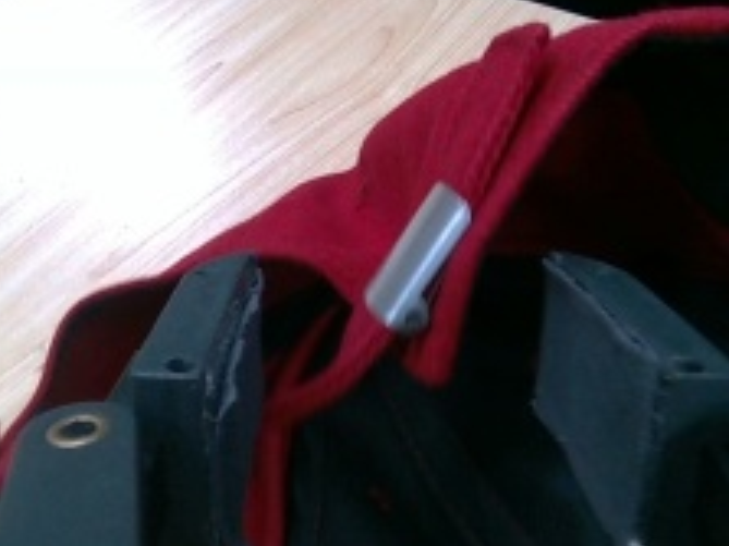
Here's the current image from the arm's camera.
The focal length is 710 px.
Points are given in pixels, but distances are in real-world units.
dist point [240, 148] to point [655, 393]	0.28 meters.
range to point [331, 462]	0.21 meters.
point [341, 44] vs point [240, 148] nearer camera	Point [240, 148].
range to point [138, 106]	0.36 meters.
point [138, 106] to point [714, 541] dist	0.34 meters.
point [714, 541] depth (from camera)	0.07 meters.
